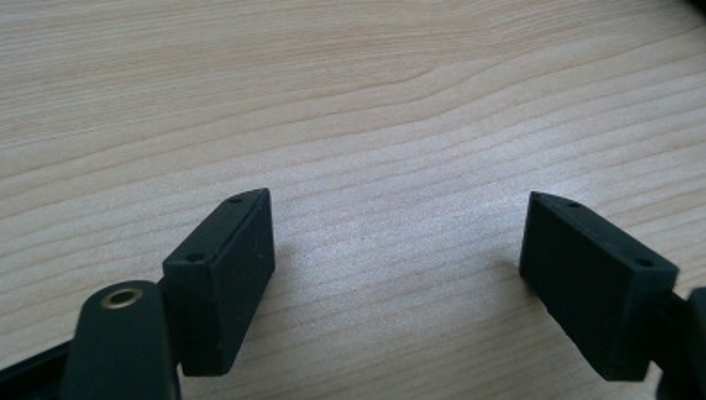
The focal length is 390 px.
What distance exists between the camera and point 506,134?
133mm

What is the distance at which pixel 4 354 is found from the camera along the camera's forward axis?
0.102 metres

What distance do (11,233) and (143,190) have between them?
39 mm

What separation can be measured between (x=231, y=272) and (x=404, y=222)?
0.061 meters

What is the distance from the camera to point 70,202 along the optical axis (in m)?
0.122

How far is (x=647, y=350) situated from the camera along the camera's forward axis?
63 mm

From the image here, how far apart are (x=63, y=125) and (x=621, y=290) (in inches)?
6.58

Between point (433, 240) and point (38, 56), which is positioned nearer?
point (433, 240)

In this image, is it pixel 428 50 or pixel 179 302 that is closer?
pixel 179 302

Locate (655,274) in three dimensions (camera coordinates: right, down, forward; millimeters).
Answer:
(46, 11, 58)

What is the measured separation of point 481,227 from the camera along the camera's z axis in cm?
11.7

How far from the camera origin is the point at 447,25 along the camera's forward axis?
0.519ft

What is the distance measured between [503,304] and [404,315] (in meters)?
0.028

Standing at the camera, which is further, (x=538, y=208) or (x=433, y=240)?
(x=433, y=240)

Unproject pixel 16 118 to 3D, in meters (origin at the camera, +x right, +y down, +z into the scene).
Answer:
(-0.118, -0.029, 0.137)

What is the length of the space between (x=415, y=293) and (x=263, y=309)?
1.66 inches

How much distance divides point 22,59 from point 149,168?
0.254 ft

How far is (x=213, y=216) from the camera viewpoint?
0.080m

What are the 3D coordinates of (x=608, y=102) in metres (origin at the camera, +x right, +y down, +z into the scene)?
(0.094, -0.036, 0.140)

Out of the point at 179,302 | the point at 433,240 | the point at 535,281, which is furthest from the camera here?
the point at 433,240

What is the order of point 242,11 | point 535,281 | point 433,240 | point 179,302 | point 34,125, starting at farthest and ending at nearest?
point 242,11 > point 34,125 > point 433,240 > point 535,281 > point 179,302

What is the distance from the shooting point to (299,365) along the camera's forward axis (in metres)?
0.100

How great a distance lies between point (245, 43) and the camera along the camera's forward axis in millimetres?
154
